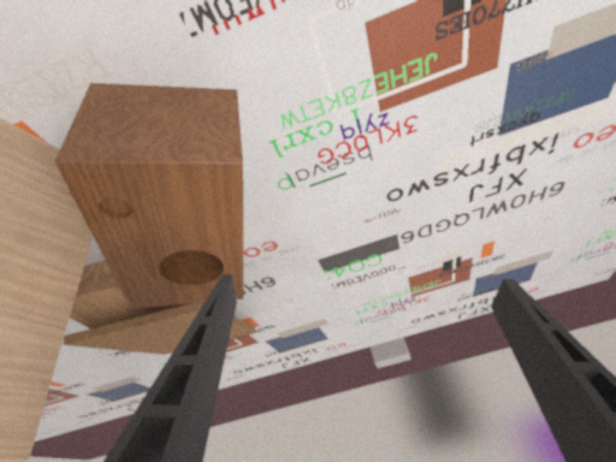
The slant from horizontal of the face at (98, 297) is 1°.
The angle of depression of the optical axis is 39°.
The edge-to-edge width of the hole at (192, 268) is 1.5 inches.
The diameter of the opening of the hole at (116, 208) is 0.6 inches.
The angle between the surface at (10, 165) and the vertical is 0°.
